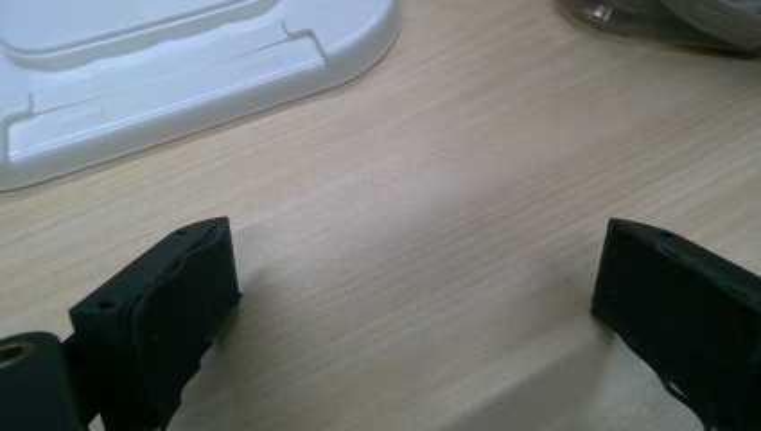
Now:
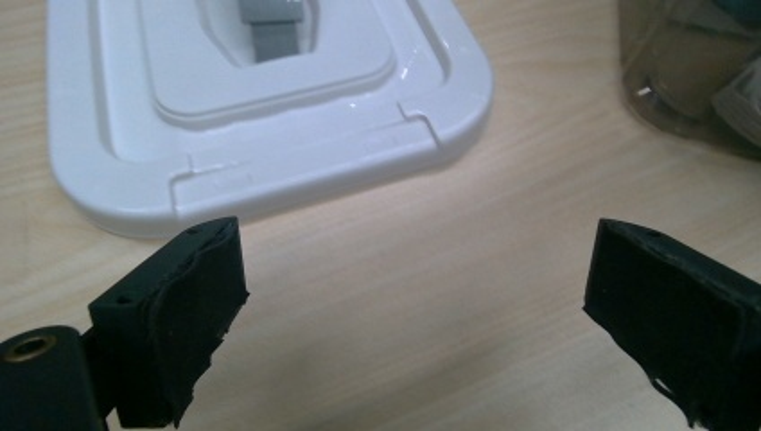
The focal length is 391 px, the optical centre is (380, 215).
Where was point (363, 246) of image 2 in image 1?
[241, 182]
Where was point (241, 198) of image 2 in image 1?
[92, 136]
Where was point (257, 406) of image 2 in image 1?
hidden
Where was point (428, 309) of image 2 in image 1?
[313, 246]
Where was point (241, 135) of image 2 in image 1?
[101, 71]
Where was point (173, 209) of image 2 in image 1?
[5, 155]
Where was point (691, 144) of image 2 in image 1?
[636, 44]
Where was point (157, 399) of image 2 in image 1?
on the gripper
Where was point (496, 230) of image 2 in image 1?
[400, 153]
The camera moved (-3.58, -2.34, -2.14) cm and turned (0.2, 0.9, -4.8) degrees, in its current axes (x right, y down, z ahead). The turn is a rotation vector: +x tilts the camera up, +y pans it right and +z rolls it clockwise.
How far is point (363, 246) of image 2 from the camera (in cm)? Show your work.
In image 1: (241, 182)
Lens distortion: small
With the camera's turn undone = (241, 182) rotated by (-0.2, -0.9, 4.8) degrees = (237, 171)
Disparity in x = 237 - 363 = -126 px
Pixels from centre = 237 - 380 = -143 px
Depth = (focal length × move right - pixels from centre × move ahead) / disparity = (391 × (-3.58) - (-143) × (-2.14)) / (-126) = (-1399.78 - 306.02) / (-126) = -1705.8 / (-126) = 13.5 cm
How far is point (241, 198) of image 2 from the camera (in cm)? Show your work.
In image 1: (92, 136)
Lens distortion: small
With the camera's turn undone = (92, 136) rotated by (-0.2, -0.9, 4.8) degrees = (90, 112)
Disparity in x = 90 - 241 = -151 px
Pixels from centre = 90 - 380 = -290 px
Depth = (focal length × move right - pixels from centre × move ahead) / disparity = (391 × (-3.58) - (-290) × (-2.14)) / (-151) = (-1399.78 - 620.6) / (-151) = -2020.38 / (-151) = 13.4 cm
